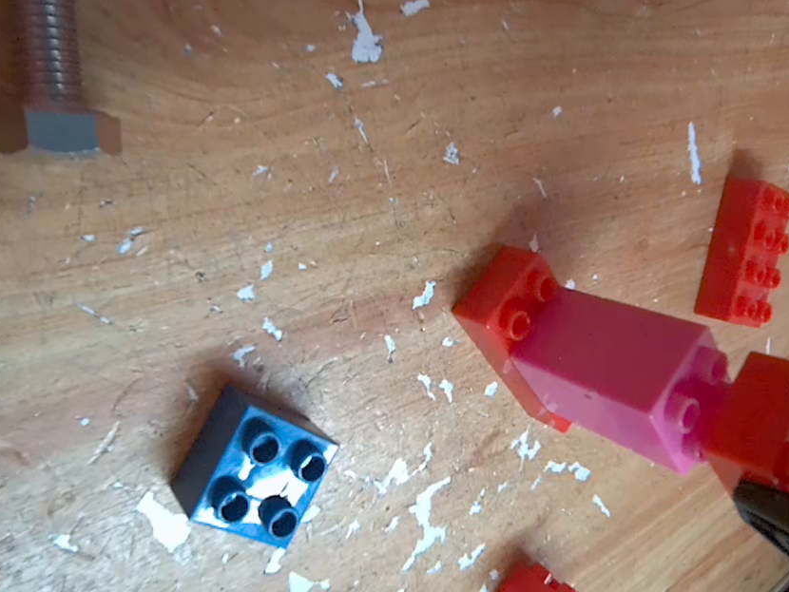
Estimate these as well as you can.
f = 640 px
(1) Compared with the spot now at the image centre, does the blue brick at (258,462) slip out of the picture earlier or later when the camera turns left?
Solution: Later
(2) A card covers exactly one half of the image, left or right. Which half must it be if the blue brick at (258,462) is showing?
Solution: Right
